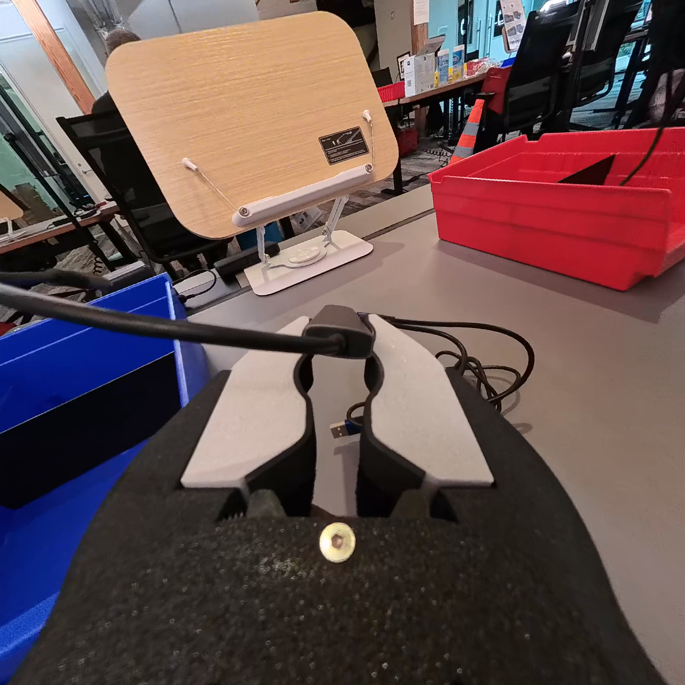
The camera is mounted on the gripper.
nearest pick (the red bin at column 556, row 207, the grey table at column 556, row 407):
grey table
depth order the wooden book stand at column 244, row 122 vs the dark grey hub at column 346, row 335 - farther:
wooden book stand
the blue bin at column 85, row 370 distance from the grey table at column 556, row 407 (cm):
49.3
